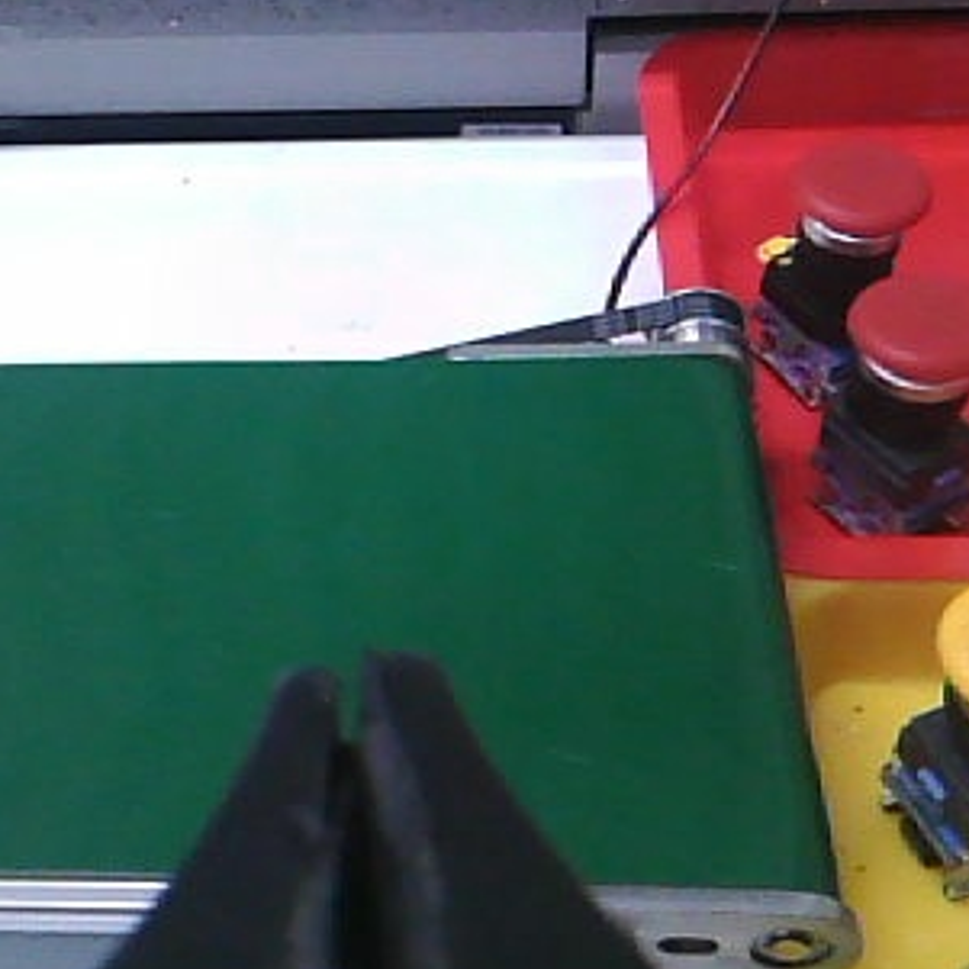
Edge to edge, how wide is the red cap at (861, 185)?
My estimate is 3.6 cm.

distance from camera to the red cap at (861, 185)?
Looks like 44.0 cm.

